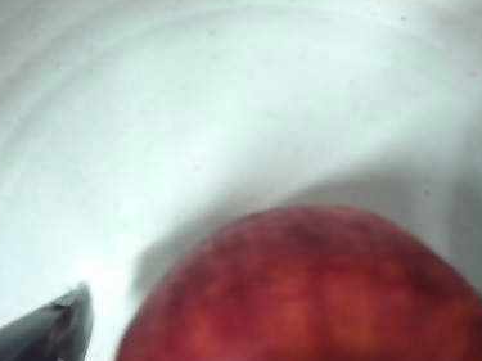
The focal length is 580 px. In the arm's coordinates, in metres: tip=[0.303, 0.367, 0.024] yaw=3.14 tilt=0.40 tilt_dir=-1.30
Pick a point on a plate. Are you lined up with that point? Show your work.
Plate: pixel (199, 57)
Spot straight below the gripper: (277, 303)
Error right in the image ≈ -0.018 m
Error up in the image ≈ 0.056 m
Image right, in the arm's axes = (cos(yaw), sin(yaw)) = (cos(3.14), sin(3.14)) = (-1.000, 0.002)
Image up, in the arm's axes = (-sin(yaw), cos(yaw)) = (-0.002, -1.000)
Move = error right × image right + error up × image up = -0.018 × (-1.000, 0.002) + 0.056 × (-0.002, -1.000) = (0.018, -0.056) m
New position = tip + move = (0.303, 0.367) + (0.018, -0.056) = (0.321, 0.311) m
Distance to move = √(0.018² + (-0.056)²) = 0.059 m
Lined up (within 0.02 m)? 0.059 ≥ 0.02, so no
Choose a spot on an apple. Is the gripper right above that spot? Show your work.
Apple: pixel (311, 333)
Spot straight below the gripper: (277, 303)
Error right in the image ≈ 0.011 m
Error up in the image ≈ 0.007 m (measured in the arm's xy plane; from this camera angle, the point appears below the landing spot)
Image right, in the arm's axes = (cos(yaw), sin(yaw)) = (cos(3.14), sin(3.14)) = (-1.000, 0.002)
Image up, in the arm's axes = (-sin(yaw), cos(yaw)) = (-0.002, -1.000)
Move = error right × image right + error up × image up = 0.011 × (-1.000, 0.002) + 0.007 × (-0.002, -1.000) = (-0.011, -0.007) m
New position = tip + move = (0.303, 0.367) + (-0.011, -0.007) = (0.292, 0.360) m
Distance to move = √((-0.011)² + (-0.007)²) = 0.013 m
Lined up (within 0.02 m)? 0.013 < 0.02, so yes
